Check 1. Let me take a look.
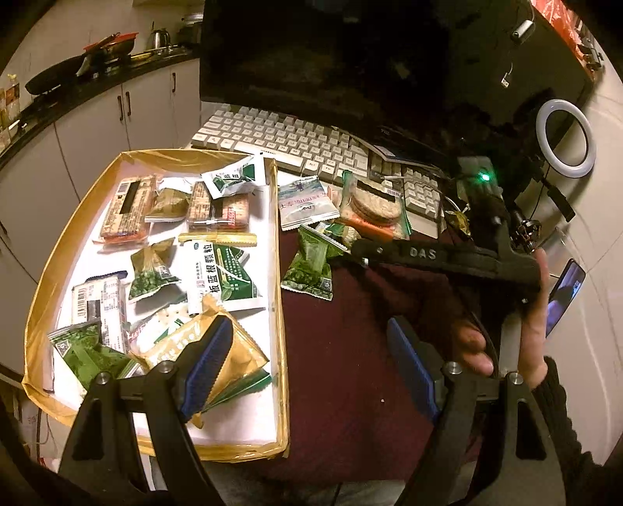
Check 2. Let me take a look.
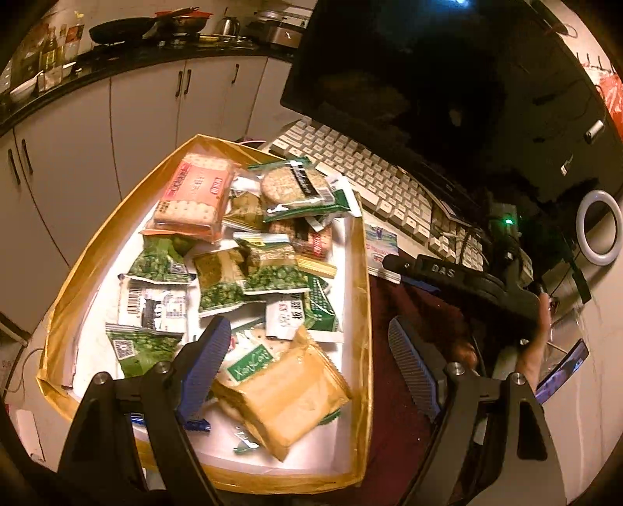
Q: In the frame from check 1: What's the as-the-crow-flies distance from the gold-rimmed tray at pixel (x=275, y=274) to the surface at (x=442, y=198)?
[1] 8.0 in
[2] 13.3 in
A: 2
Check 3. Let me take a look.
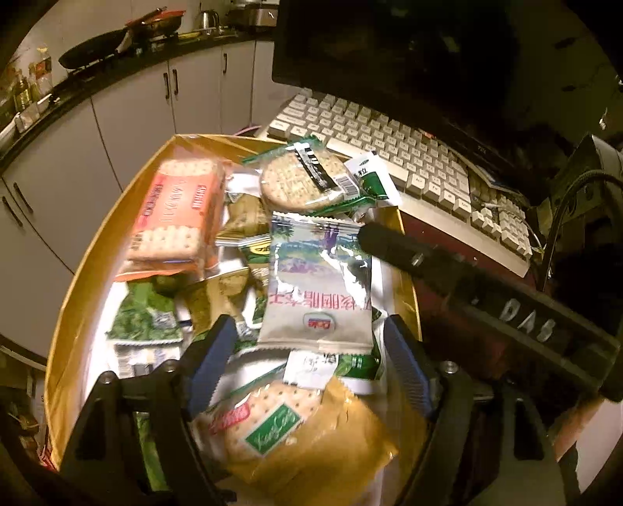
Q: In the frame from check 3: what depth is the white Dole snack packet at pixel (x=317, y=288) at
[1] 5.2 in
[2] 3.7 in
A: 1
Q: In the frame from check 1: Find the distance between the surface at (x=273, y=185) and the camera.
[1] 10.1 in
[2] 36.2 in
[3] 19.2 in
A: 1
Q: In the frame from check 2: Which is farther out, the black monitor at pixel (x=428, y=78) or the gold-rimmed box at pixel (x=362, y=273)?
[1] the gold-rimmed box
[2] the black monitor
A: 2
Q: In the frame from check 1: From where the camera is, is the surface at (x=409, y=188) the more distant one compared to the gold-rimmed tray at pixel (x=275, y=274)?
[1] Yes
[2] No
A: 1
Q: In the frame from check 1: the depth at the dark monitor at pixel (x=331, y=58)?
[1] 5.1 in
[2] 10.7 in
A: 2
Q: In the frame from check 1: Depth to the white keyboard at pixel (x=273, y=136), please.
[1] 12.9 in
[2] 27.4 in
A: 1
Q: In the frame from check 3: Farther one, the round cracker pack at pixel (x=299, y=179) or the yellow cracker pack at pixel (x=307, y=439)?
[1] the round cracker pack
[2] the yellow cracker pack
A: 1
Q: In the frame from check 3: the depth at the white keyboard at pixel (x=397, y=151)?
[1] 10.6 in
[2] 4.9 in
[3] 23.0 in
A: 1
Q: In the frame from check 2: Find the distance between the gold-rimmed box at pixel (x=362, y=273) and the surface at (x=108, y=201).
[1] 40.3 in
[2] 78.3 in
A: 1
